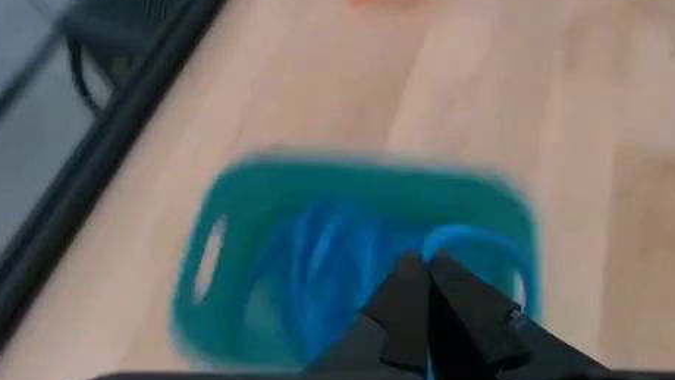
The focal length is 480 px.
Let me check the distance from the surface at (31, 151) to the surface at (493, 188).
=> around 150.1 centimeters
depth check: the surface at (578, 110) beyond the surface at (276, 206)? (Y/N)
=> Y
Which one is more distant from the lens: the surface at (31, 151) or the surface at (487, 355)?
=> the surface at (31, 151)
